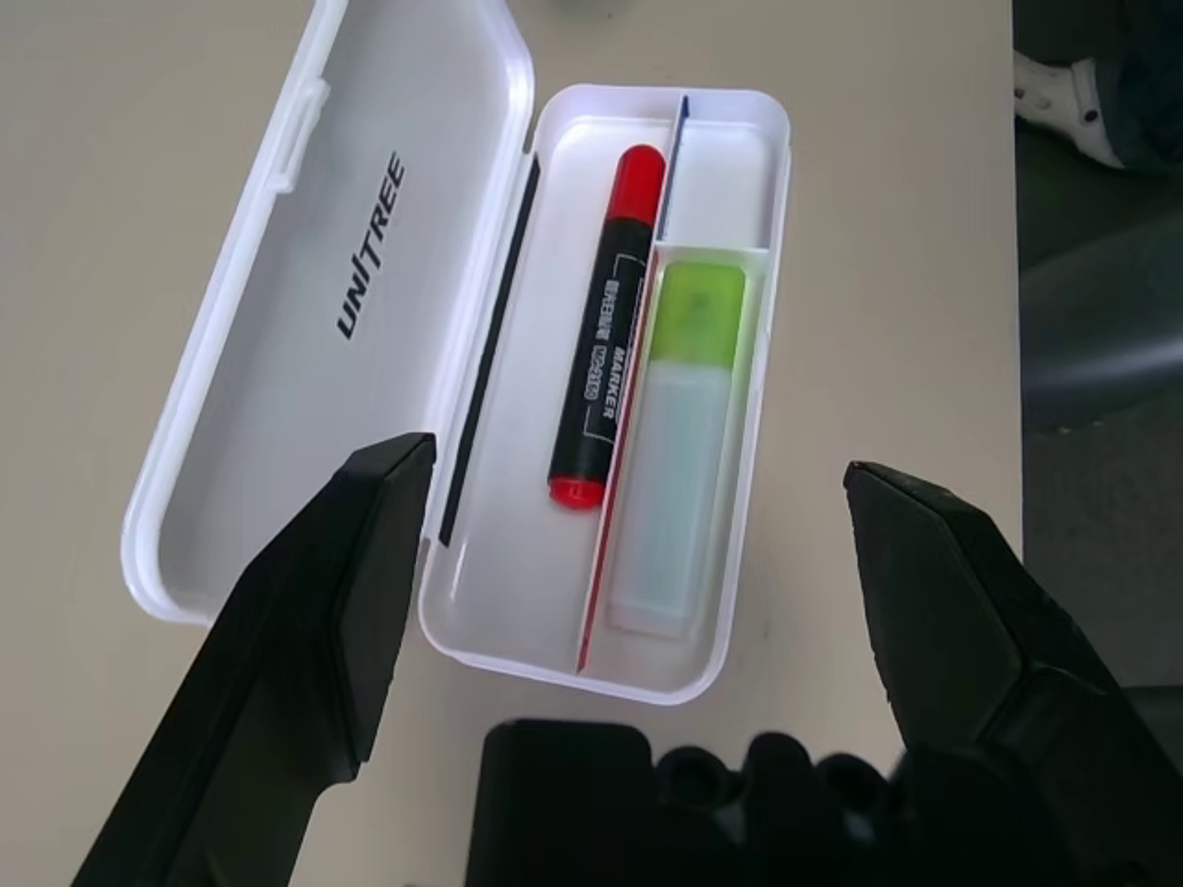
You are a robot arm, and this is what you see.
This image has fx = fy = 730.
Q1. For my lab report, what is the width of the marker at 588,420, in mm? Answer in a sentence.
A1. The breadth of the marker at 588,420 is about 16mm.

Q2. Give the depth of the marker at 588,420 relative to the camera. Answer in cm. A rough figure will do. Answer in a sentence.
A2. In this image, the depth of the marker at 588,420 is roughly 22cm.

